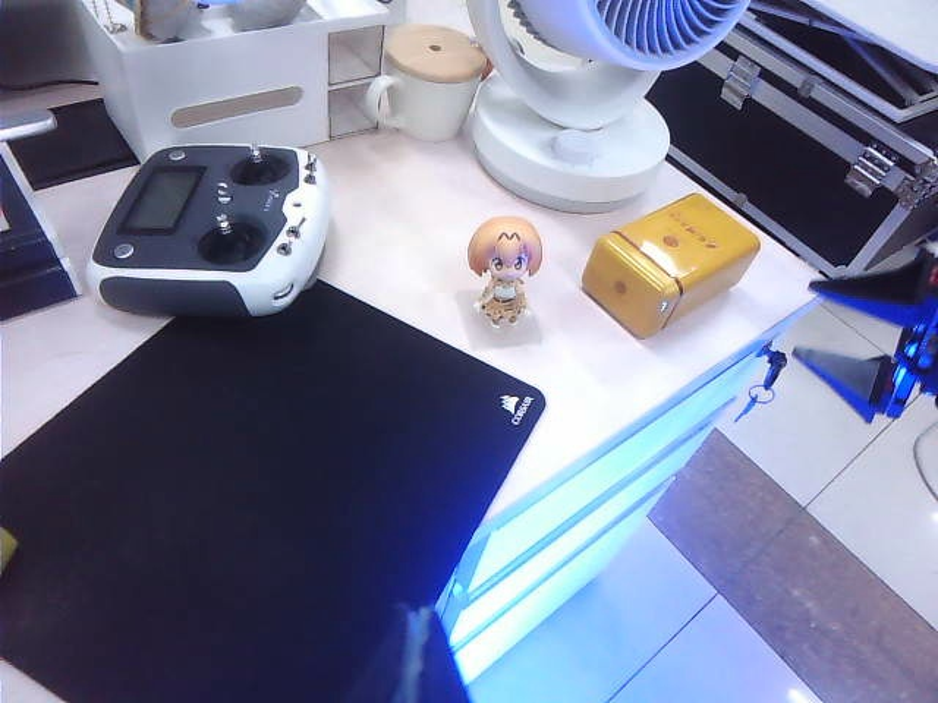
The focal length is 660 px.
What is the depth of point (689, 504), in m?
1.339
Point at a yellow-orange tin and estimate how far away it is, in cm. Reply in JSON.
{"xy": [663, 264], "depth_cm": 54.0}
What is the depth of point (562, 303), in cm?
57.9
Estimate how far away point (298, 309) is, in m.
0.520
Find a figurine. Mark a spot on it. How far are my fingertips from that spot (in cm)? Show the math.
Where the fingertips would meet: pixel (416, 619), depth ≈ 9.5 cm
Figurine: pixel (506, 242), depth ≈ 47.6 cm
Ahead = object depth − fingertip depth = 47.6 − 9.5 = 38.1 cm
Right of the fingertips ≈ 2.7 cm
Down from the fingertips ≈ -11.8 cm
Distance = √(ahead² + right² + down²) = √(38.1² + 2.7² + (-11.8)²) = 40.0 cm
